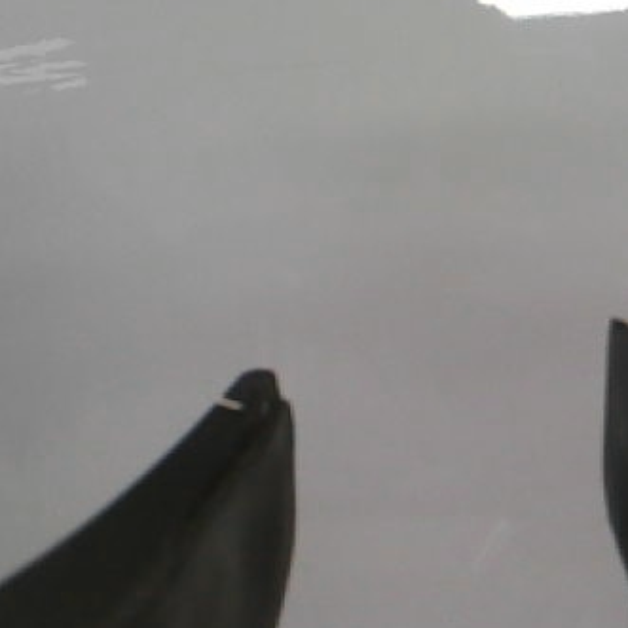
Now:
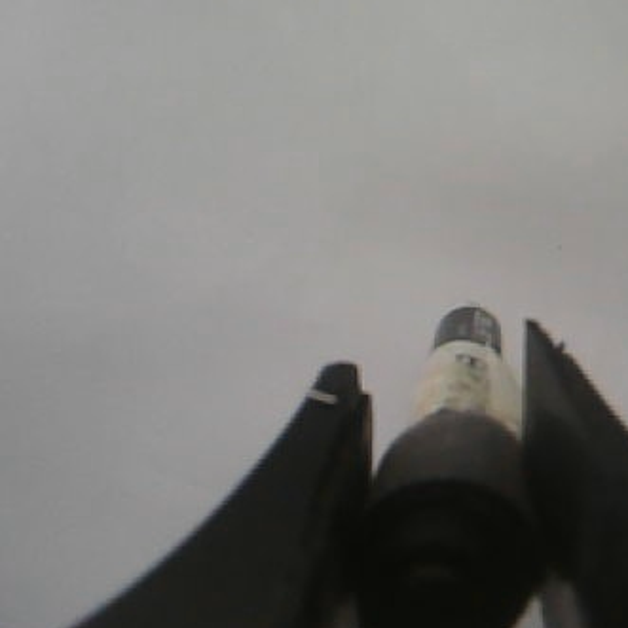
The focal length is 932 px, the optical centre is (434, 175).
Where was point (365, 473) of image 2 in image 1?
on the gripper
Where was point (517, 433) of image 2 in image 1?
on the gripper
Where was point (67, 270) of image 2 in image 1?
out of view
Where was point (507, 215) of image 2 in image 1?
[148, 20]
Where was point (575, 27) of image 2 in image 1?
out of view
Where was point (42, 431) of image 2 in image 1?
out of view
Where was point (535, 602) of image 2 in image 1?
on the gripper
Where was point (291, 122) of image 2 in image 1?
out of view
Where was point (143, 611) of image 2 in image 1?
on the gripper
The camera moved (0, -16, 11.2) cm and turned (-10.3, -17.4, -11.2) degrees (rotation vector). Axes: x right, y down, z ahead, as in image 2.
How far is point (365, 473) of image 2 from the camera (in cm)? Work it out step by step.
Same point in image 1: it moves with the camera, so can't triangulate
Depth ≈ 8.9 cm
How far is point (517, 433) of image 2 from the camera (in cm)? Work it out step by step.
Same point in image 1: it moves with the camera, so can't triangulate
Depth ≈ 9.4 cm
